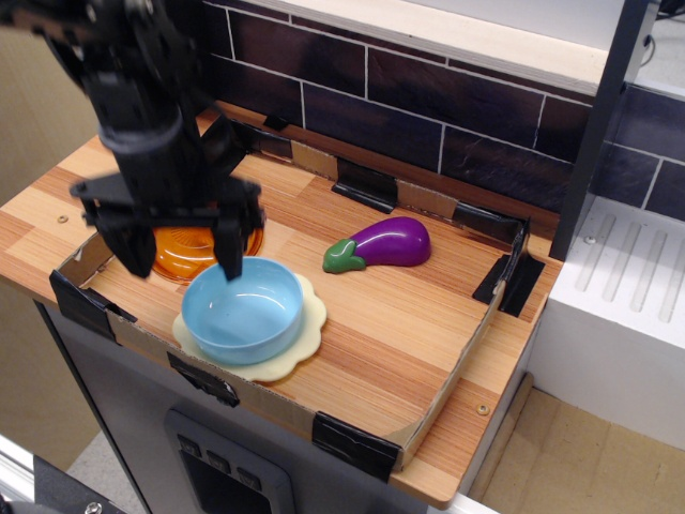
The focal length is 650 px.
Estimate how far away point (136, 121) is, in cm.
29.6
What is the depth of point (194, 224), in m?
0.360
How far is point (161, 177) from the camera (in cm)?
32.4
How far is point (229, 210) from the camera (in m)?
0.350
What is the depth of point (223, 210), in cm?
35.0
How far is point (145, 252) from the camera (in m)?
0.388
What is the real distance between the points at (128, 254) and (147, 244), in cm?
2.2
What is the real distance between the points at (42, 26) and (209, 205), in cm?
12.7
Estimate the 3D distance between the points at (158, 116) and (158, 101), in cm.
0.7
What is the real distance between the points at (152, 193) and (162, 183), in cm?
1.0
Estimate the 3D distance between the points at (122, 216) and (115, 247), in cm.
1.9
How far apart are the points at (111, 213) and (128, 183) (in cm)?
3.6
